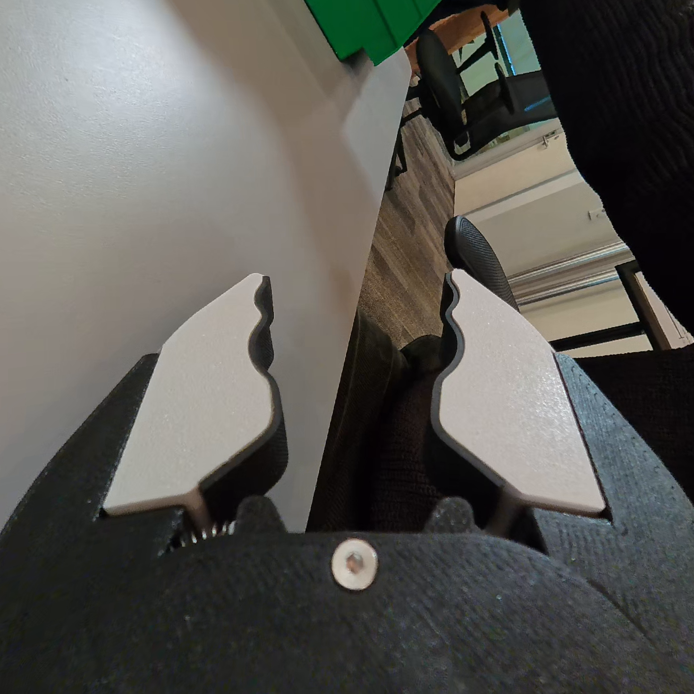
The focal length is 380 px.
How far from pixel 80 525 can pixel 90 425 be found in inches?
0.83

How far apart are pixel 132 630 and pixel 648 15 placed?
45.7 cm

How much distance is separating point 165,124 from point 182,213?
0.130ft

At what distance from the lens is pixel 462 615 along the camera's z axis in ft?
0.160

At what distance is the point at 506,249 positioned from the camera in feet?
10.132

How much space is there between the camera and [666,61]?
276 mm

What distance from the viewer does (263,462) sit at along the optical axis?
2.94 inches

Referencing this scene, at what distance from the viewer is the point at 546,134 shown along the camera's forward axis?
3273 mm

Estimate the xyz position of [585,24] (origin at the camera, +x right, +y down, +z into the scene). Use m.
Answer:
(0.206, -0.279, 0.289)

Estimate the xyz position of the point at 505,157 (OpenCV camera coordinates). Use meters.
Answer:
(1.579, -1.892, 3.507)

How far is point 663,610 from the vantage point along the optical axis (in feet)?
0.168

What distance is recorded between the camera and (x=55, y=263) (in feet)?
0.364

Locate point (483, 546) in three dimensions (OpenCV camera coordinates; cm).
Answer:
(1.9, 2.6, 5.4)

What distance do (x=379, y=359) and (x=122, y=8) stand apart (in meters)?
0.285

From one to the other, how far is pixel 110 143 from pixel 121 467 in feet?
0.390

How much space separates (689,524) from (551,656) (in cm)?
3.3

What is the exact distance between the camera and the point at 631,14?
0.271 meters

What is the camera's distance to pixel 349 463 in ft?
0.890
